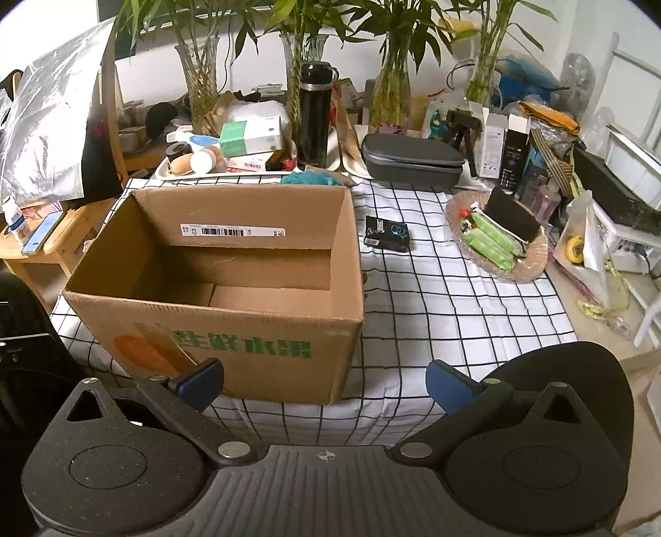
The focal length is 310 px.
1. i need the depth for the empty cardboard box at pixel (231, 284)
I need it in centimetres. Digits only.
42.2
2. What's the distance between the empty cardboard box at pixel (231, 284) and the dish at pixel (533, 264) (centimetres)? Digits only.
52.3
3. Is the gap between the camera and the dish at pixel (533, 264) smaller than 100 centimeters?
Yes.
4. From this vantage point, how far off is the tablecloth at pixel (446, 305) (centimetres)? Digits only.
42.9
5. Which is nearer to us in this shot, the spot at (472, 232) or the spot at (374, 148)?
spot at (472, 232)
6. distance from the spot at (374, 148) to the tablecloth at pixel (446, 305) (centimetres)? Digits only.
34.9
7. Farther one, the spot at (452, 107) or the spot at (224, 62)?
spot at (224, 62)
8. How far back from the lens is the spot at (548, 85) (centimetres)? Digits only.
78.8
